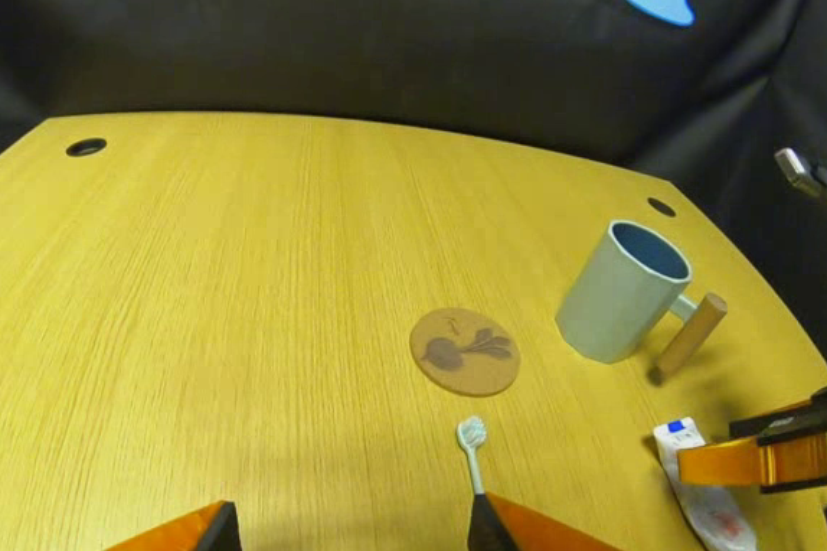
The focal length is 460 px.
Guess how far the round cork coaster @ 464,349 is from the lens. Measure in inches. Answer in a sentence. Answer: The round cork coaster @ 464,349 has a depth from the camera of 12.5 in.
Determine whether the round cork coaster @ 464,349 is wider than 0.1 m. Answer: No
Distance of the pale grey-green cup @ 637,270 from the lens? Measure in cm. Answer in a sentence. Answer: The distance from the camera to the pale grey-green cup @ 637,270 is 27.1 cm.
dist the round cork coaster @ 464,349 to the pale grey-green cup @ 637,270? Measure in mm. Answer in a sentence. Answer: A straight line from the round cork coaster @ 464,349 to the pale grey-green cup @ 637,270 would be 138 mm long.
